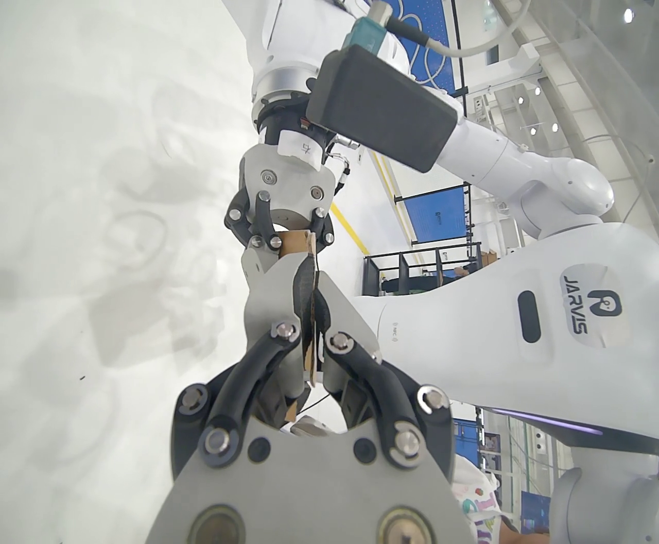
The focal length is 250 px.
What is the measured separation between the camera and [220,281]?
1.241ft

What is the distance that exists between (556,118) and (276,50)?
5825 mm

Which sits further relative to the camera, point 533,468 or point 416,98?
point 533,468

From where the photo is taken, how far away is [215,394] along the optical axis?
7.6 centimetres

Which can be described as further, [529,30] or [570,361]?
[529,30]

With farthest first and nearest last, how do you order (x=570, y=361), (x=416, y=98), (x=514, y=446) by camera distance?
(x=514, y=446) > (x=570, y=361) > (x=416, y=98)

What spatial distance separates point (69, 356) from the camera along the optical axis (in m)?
0.212

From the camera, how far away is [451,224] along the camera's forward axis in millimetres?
4008

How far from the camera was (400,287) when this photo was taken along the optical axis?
7.880ft

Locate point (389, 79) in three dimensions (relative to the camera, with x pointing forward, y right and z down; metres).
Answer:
(0.096, 0.030, -0.079)

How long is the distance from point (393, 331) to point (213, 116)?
499mm

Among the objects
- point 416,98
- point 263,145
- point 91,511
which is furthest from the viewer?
point 91,511

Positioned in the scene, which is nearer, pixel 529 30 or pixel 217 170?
pixel 217 170

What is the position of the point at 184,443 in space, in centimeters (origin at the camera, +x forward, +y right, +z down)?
(6.2, -3.4, 4.4)

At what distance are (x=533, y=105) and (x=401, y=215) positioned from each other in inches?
116.50

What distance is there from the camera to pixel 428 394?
73mm

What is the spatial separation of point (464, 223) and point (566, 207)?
13.642 feet

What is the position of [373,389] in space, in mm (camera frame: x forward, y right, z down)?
(72, 17, 34)

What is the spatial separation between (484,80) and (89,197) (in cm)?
565.4

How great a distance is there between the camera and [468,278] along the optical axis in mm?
433

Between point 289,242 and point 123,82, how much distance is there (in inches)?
12.34

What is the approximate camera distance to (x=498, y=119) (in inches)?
170.37

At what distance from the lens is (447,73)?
7.723ft
